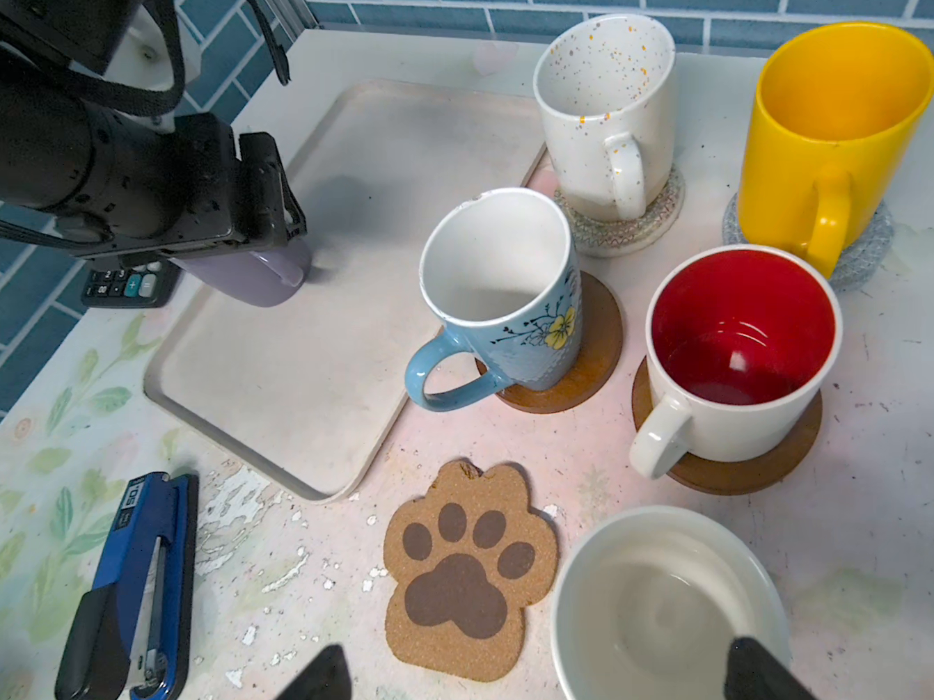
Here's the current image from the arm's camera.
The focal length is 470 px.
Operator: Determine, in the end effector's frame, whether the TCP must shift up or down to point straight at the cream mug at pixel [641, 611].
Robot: Down
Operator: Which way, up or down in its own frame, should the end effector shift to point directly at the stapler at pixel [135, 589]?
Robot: Down
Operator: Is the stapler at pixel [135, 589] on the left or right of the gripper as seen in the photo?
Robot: Left
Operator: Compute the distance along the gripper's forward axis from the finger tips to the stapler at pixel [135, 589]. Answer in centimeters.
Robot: 17.1 cm
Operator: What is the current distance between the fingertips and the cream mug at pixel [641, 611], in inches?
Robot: 7.4 in
